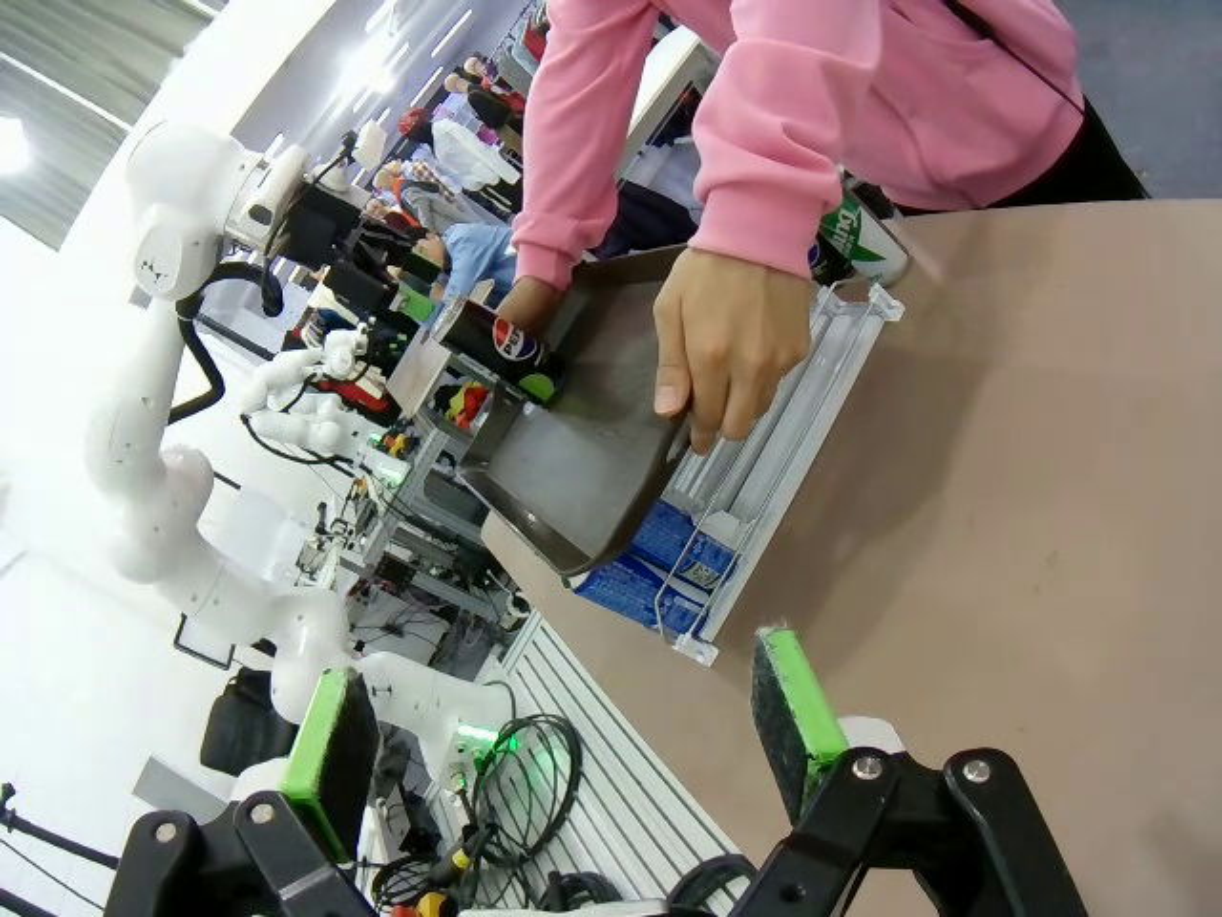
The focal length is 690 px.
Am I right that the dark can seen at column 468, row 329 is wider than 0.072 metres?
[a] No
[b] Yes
a
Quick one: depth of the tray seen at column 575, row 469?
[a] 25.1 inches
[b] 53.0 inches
a
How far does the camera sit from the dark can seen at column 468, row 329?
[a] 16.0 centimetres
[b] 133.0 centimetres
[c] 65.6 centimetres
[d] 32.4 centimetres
c
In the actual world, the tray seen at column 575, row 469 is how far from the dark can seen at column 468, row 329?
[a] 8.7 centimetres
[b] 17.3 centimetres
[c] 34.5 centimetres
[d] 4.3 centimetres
b
